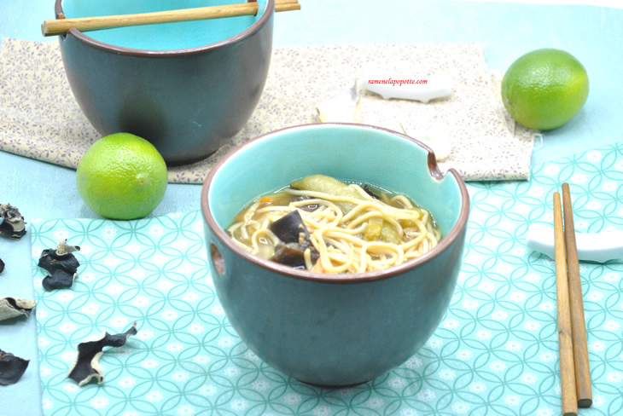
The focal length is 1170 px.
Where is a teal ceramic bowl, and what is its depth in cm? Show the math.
Position in the image: (334, 303)
Edge pixels: (317, 126), (350, 384)
Span in the image = sqrt((350 - 317)^2 + (384 - 126)^2) = 260 px
Physical span: about 13.4 cm
Depth = focal length * physical span / span in the image = 1170 * 13.4 / 260 = 60.3 cm
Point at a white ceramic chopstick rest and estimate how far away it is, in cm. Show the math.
Position in the image: (409, 87)
Edge pixels: (361, 85), (451, 88)
Span in the image = sqrt((451 - 361)^2 + (88 - 85)^2) = 90 px
Physical span: about 7.2 cm
Depth = focal length * physical span / span in the image = 1170 * 7.2 / 90 = 93.6 cm
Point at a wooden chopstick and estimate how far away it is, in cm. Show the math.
Position in the image: (576, 306)
Edge pixels: (566, 183), (586, 407)
Span in the image = sqrt((586 - 566)^2 + (407 - 183)^2) = 225 px
Physical span: about 12.9 cm
Depth = focal length * physical span / span in the image = 1170 * 12.9 / 225 = 67.1 cm
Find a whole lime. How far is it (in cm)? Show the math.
Position in the image: (122, 176)
Edge pixels: (76, 172), (167, 181)
Span in the image = sqrt((167 - 76)^2 + (181 - 172)^2) = 91 px
Physical span: about 6.1 cm
Depth = focal length * physical span / span in the image = 1170 * 6.1 / 91 = 78.4 cm
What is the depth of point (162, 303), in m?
0.71
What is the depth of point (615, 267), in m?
0.73
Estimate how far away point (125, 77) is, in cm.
77.9
